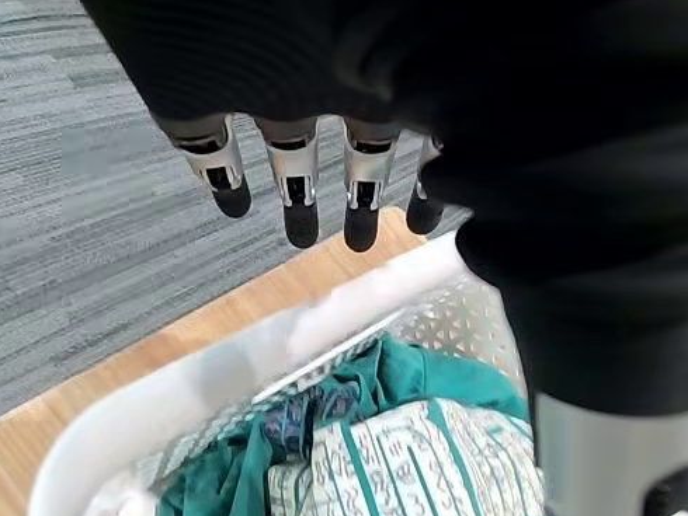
Given the spot at 159,42 and the spot at 94,248, the farther one from the lens is the spot at 94,248.
Between the spot at 186,133 and the spot at 398,389, the one that lies farther from the camera is the spot at 398,389.
The distance from the camera to the spot at 407,358 comes out to 237 mm.
Comparing the spot at 490,330 with the spot at 122,262, the object at greater depth is the spot at 122,262.
Straight-line distance, the spot at 186,133 to the spot at 159,42: 46 mm.
